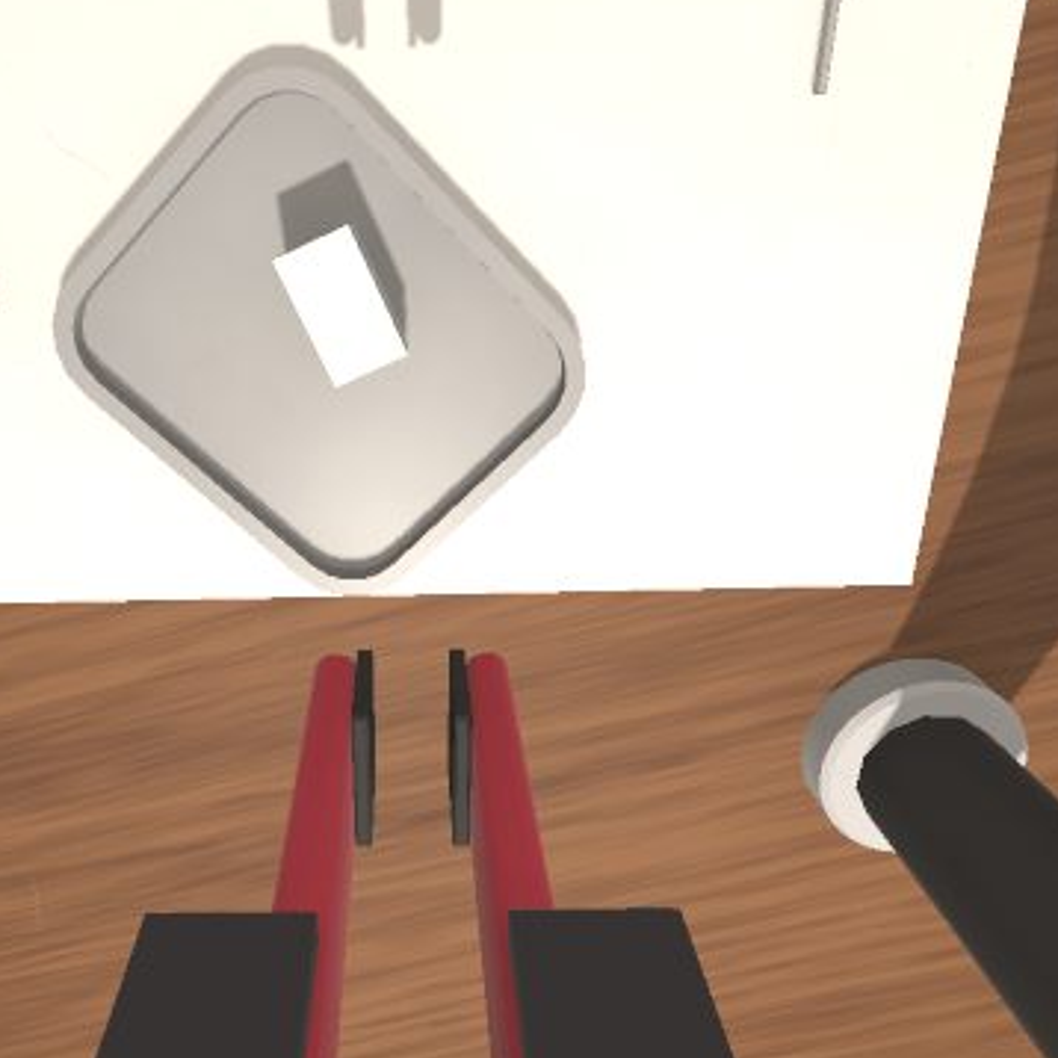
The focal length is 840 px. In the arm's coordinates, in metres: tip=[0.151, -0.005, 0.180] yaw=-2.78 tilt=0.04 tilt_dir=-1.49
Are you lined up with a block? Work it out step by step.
Block: pixel (344, 302)
Spot straight below the gripper: (403, 404)
Gap right in the picture ≈ -0.020 m
Gap up in the picture ≈ 0.043 m
Picture right, in the arm's axes = (cos(yaw), sin(yaw)) = (cos(-2.78), sin(-2.78)) = (-0.935, -0.354)
Picture up, in the arm's axes = (-sin(yaw), cos(yaw)) = (0.354, -0.935)
Move = gap right · picture right + gap up · picture up = -0.020 · (-0.935, -0.354) + 0.043 · (0.354, -0.935) = (0.034, -0.033) m
Target = tip + move = (0.151, -0.005) + (0.034, -0.033) = (0.185, -0.038) m
Length of the move = √(0.034² + (-0.033)²) = 0.047 m
Lined up (within 0.02 m)? 0.047 ≥ 0.02, so no
